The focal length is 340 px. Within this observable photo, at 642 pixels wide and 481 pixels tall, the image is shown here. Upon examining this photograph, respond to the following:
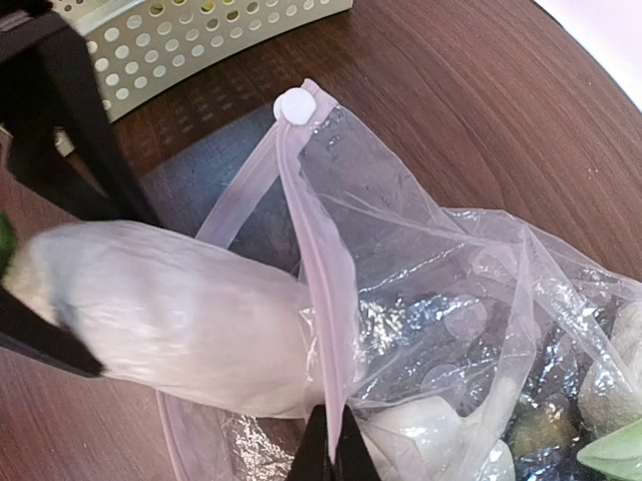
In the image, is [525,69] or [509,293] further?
[525,69]

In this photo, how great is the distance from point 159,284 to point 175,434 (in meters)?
0.120

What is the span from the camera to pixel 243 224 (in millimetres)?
183

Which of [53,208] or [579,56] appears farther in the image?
[579,56]

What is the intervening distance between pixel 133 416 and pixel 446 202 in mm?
219

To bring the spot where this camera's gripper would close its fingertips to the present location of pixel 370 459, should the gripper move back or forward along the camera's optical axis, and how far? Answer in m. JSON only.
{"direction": "back", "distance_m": 0.028}

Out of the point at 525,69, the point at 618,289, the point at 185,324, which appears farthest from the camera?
the point at 525,69

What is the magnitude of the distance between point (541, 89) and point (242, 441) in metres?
0.324

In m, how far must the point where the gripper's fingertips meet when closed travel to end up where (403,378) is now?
0.069

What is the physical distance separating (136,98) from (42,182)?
11.6 cm

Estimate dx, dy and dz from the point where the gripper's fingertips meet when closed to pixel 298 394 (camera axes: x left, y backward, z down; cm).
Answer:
(1.1, -1.3, -0.3)

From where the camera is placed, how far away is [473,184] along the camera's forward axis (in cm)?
19.5

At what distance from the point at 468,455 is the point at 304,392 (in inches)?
3.91

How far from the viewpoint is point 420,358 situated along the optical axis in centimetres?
15.6

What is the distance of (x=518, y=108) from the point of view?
0.702 ft

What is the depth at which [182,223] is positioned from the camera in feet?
0.603

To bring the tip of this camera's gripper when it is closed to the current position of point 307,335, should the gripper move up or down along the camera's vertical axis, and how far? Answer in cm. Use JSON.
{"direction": "up", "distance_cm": 2.3}

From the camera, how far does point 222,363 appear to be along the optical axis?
0.301 feet

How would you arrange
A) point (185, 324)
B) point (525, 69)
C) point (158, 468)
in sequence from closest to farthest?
1. point (185, 324)
2. point (158, 468)
3. point (525, 69)

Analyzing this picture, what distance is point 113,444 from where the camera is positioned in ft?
0.480

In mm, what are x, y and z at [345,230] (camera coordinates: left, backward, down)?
(-10, -180, -4)

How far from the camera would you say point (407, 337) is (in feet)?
0.529

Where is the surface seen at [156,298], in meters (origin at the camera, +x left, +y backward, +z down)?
(0.045, -0.083, 0.016)

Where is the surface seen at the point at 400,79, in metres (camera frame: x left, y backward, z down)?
(-0.052, -0.216, -0.111)

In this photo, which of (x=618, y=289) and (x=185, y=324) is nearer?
(x=185, y=324)

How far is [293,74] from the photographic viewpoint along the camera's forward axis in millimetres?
215

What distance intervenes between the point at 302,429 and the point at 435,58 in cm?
26.1
